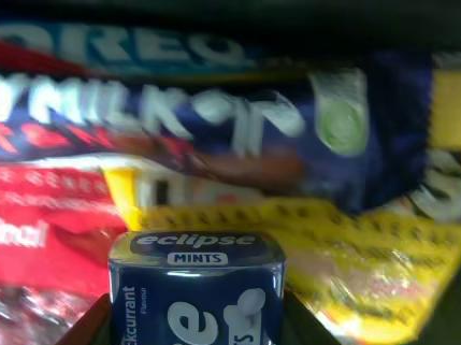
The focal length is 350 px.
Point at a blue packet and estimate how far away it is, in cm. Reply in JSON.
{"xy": [197, 281], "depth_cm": 6.9}
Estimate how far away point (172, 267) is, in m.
0.070
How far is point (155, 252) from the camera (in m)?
0.075
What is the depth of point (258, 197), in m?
0.086
